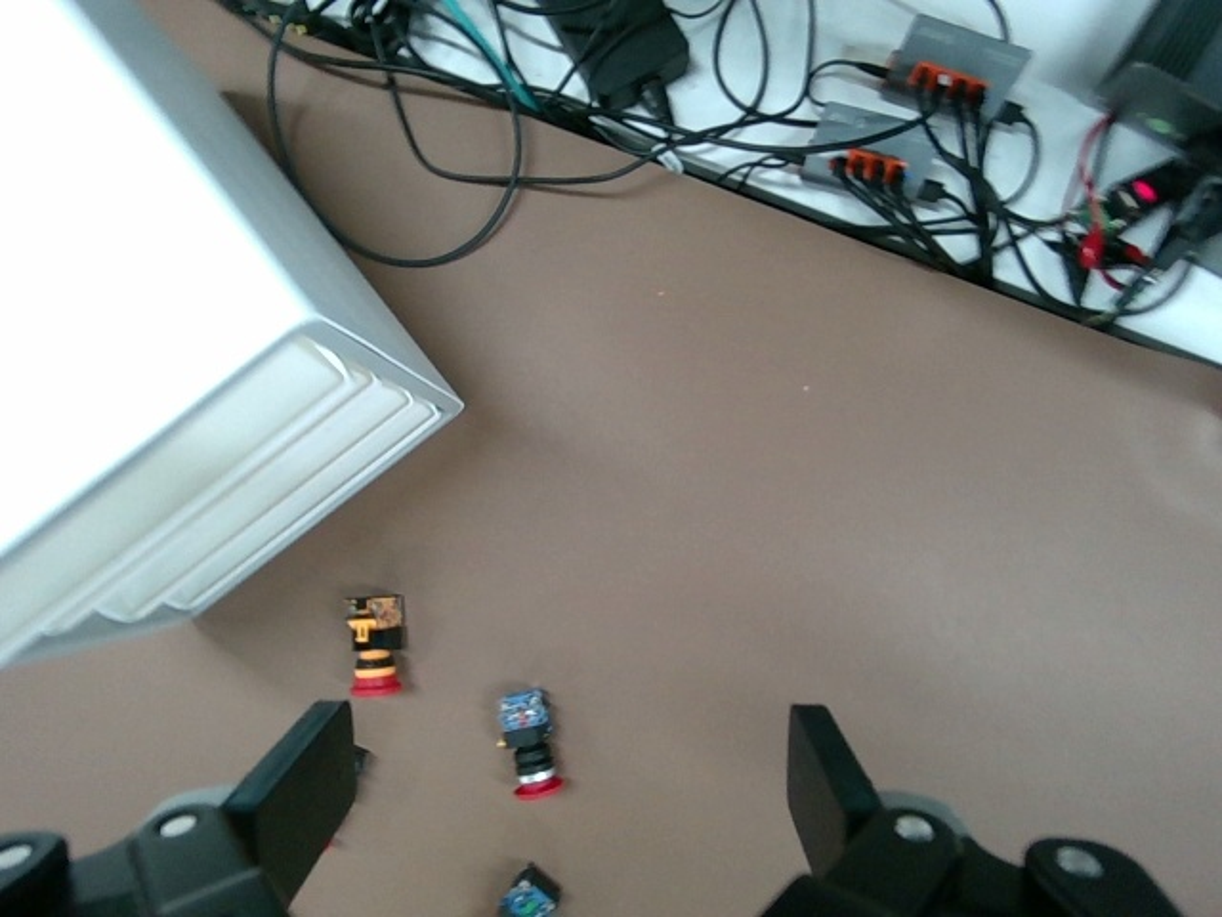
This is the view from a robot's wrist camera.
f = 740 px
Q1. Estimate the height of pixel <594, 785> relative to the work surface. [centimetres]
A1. 0.0cm

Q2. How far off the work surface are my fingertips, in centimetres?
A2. 42.7cm

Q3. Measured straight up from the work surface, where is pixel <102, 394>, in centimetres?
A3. 29.2cm

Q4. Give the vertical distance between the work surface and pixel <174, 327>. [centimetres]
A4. 29.2cm

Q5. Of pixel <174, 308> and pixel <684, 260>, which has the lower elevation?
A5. pixel <684, 260>

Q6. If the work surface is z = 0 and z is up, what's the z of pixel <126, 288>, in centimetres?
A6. 29.1cm

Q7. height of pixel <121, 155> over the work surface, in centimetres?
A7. 29.1cm

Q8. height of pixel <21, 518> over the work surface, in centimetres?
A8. 29.1cm

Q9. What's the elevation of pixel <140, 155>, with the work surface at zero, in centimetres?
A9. 29.0cm

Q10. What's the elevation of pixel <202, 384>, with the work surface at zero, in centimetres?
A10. 29.2cm

